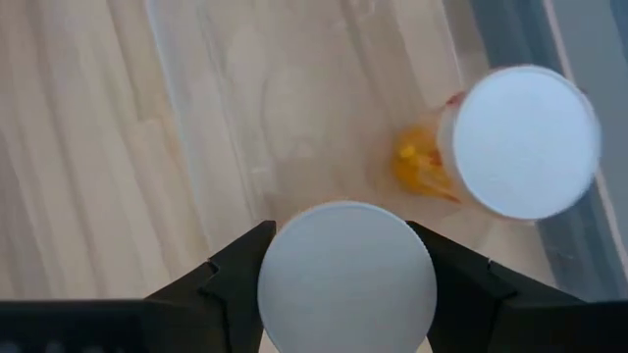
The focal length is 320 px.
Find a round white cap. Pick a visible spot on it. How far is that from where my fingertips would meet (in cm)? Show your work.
Where the fingertips would meet: at (344, 232), depth ≈ 10.9 cm
Round white cap: at (526, 126), depth ≈ 9.1 cm
Ahead = object depth − fingertip depth = 9.1 − 10.9 = -1.8 cm
Right of the fingertips ≈ 5.1 cm
Down from the fingertips ≈ -3.3 cm
Total distance = √(ahead² + right² + down²) = √((-1.8)² + 5.1² + (-3.3)²) = 6.3 cm
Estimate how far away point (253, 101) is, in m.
0.160
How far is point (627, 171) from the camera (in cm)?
16.1
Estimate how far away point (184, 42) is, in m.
0.160
